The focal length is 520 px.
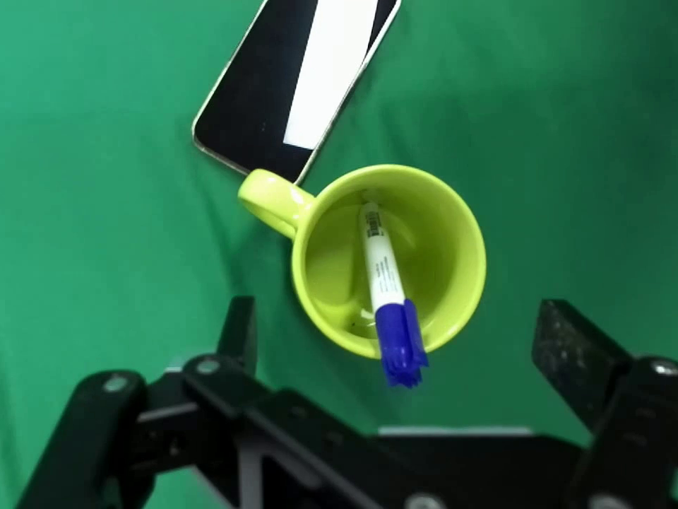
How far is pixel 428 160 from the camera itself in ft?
1.082

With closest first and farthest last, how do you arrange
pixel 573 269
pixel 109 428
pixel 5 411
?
pixel 109 428 → pixel 5 411 → pixel 573 269

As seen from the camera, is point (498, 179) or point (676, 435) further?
point (498, 179)

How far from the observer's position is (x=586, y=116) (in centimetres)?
34.2

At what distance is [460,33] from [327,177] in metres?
0.125

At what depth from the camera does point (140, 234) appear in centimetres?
30.6

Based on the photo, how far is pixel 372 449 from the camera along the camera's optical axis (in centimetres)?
8.2

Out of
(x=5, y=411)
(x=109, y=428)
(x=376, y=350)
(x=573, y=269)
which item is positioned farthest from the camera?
(x=573, y=269)

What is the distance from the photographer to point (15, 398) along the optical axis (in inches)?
11.59

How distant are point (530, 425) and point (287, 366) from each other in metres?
0.155

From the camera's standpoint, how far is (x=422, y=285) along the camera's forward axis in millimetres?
292

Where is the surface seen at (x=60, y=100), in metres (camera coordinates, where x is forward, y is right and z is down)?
(0.304, -0.169, -0.093)

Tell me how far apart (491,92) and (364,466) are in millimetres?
305

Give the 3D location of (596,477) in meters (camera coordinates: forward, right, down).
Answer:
(0.077, 0.037, 0.032)

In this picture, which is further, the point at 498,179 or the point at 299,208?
the point at 498,179

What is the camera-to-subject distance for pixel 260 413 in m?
0.091

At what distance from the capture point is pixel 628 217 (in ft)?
1.125

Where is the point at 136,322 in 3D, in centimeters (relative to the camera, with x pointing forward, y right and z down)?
(30.4, -12.2, 4.1)

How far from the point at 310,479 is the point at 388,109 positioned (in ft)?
0.918

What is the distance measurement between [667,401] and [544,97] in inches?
10.94

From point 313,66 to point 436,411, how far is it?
0.225 m

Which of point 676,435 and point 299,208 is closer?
point 676,435

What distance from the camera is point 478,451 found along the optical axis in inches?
3.69
